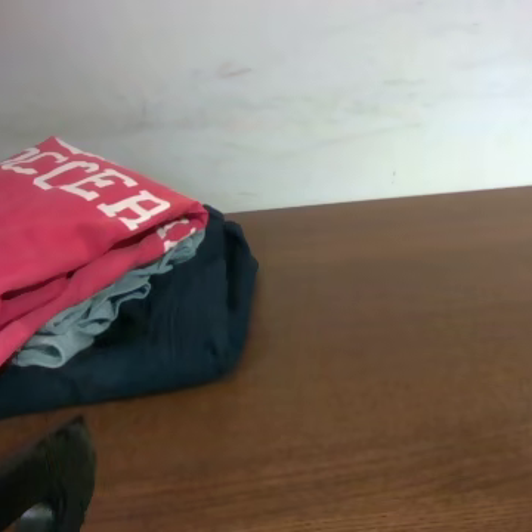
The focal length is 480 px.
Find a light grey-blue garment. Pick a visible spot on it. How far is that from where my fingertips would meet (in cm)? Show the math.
Where the fingertips would meet: at (324, 437), depth ~ 9.5 cm
Light grey-blue garment: at (77, 319), depth ~ 32.6 cm
Forward = object depth - fingertip depth = 32.6 - 9.5 = 23.1 cm
Right of the fingertips ~ -17.1 cm
Down from the fingertips ~ 0.2 cm
Total distance = sqrt(forward**2 + right**2 + down**2) = sqrt(23.1**2 + (-17.1)**2 + 0.2**2) = 28.7 cm
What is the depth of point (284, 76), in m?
0.549
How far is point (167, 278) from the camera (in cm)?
40.3
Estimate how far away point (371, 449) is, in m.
0.295
